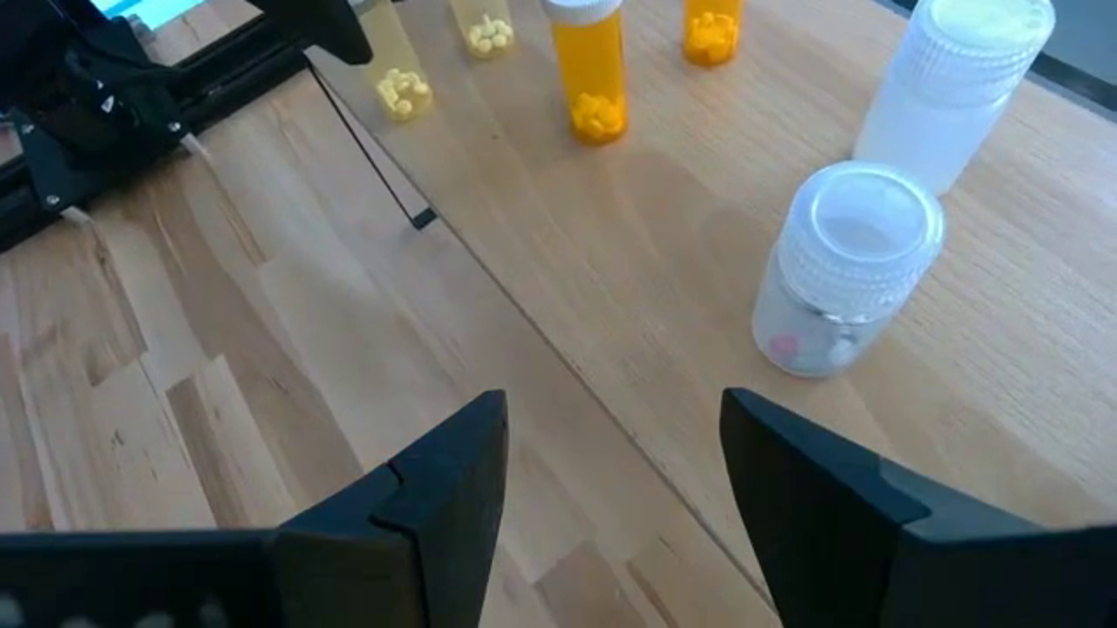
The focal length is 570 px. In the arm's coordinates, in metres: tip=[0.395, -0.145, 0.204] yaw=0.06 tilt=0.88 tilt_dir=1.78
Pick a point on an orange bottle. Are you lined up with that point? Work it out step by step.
Orange bottle: at (587, 70)
Where the gripper would land, going straight down: (662, 546)
Error right in the image ≈ -0.010 m
Error up in the image ≈ 0.131 m
Image right, in the arm's axes = (cos(yaw), sin(yaw)) = (cos(0.06), sin(0.06)) = (0.998, 0.060)
Image up, in the arm's axes = (-sin(yaw), cos(yaw)) = (-0.060, 0.998)
Move = error right × image right + error up × image up = -0.010 × (0.998, 0.060) + 0.131 × (-0.060, 0.998) = (-0.018, 0.130) m
New position = tip + move = (0.395, -0.145) + (-0.018, 0.130) = (0.377, -0.015) m
Distance to move = √((-0.018)² + 0.130²) = 0.131 m
Lined up (within 0.02 m)? 0.131 ≥ 0.02, so no
